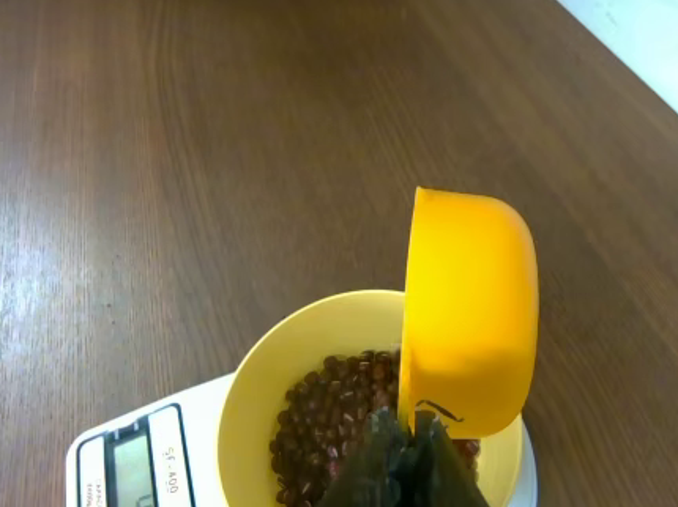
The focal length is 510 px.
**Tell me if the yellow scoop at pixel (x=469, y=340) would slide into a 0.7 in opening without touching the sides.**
No.

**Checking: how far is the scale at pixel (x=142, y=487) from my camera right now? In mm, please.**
248 mm.

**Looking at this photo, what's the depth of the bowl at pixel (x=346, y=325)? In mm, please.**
245 mm.

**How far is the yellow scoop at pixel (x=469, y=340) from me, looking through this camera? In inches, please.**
4 in.

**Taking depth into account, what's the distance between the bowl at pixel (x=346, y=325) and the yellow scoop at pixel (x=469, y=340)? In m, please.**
0.15 m.

